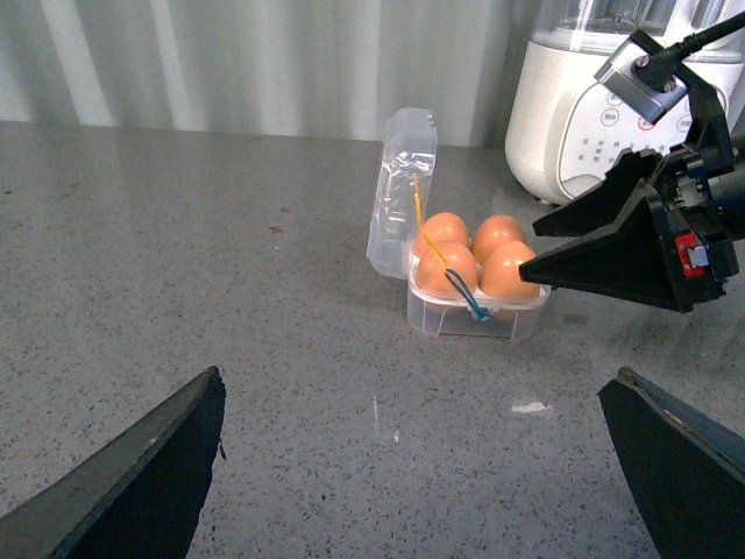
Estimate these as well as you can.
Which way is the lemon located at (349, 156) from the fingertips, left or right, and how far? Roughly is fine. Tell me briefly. No lemon in view, so I can't say.
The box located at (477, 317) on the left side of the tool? No.
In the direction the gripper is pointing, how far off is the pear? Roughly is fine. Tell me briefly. This image doesn't seem to have a pear in it.
